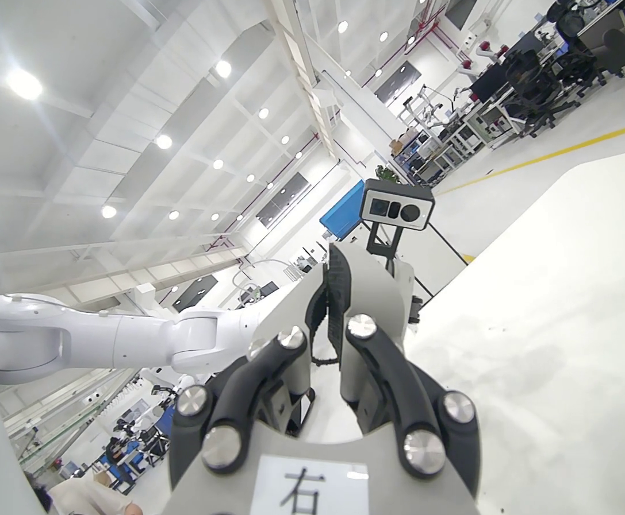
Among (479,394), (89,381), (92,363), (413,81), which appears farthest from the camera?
(413,81)

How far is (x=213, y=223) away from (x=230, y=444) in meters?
6.984

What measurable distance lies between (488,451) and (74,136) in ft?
14.878

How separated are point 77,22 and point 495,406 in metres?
3.867

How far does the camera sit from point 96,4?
2298 mm

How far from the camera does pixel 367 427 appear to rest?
0.288ft

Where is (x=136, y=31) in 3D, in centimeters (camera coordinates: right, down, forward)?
(-188.0, -242.2, 279.8)

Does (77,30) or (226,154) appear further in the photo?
(226,154)

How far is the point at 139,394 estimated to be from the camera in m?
5.146

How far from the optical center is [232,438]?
2.48 inches

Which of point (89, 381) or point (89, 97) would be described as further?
point (89, 381)

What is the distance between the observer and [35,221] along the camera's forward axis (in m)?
3.582

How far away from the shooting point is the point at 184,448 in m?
0.067

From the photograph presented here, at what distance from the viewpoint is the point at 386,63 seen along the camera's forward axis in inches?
242.93

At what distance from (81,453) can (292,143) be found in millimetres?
7573

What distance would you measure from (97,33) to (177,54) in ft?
2.581

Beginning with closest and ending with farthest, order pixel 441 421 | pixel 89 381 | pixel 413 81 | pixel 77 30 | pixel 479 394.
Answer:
1. pixel 441 421
2. pixel 479 394
3. pixel 77 30
4. pixel 89 381
5. pixel 413 81

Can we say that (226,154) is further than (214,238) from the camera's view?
No

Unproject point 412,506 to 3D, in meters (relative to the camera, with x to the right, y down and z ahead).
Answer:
(0.021, 0.051, 0.052)

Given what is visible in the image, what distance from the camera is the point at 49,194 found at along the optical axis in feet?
11.076

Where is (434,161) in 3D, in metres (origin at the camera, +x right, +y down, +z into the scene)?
(2.480, -1.918, 5.485)

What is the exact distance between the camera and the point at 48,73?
2.415 metres

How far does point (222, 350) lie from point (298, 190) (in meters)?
6.357
